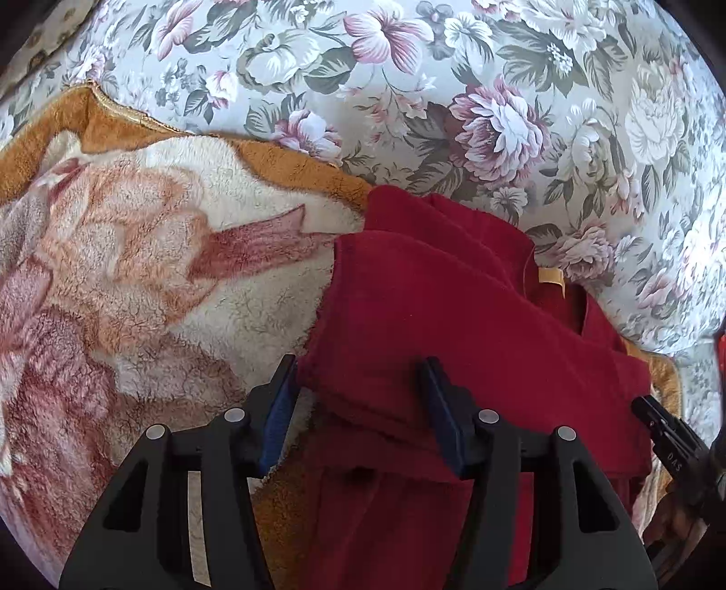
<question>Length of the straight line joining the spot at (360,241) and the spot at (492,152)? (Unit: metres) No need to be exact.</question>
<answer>Around 0.14 m, point to point.</answer>
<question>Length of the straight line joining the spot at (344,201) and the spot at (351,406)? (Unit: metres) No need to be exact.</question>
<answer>Around 0.15 m, point to point.</answer>
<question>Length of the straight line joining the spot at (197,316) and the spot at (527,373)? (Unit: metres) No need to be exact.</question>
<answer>Around 0.17 m, point to point.</answer>
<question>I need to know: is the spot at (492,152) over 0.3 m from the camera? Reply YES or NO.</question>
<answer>NO</answer>
